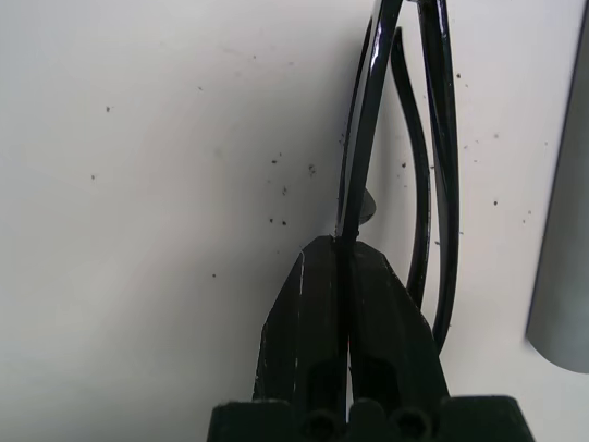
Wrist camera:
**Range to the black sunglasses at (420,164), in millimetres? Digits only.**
140

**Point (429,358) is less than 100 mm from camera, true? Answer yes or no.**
yes

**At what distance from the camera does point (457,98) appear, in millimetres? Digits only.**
143

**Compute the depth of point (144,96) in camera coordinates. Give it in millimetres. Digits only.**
125

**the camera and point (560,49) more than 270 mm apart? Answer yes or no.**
no

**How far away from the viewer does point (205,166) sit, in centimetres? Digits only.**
13.6

